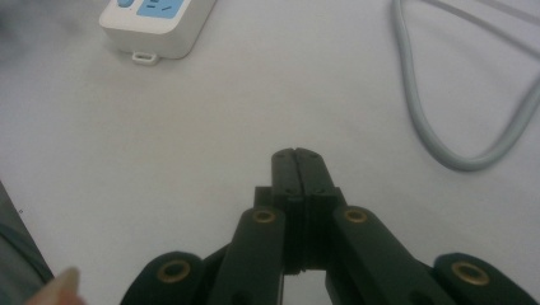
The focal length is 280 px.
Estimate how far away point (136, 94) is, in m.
0.219
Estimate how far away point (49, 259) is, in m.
0.172
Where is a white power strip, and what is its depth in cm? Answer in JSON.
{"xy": [152, 28], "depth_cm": 20.6}
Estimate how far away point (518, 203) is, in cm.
15.8
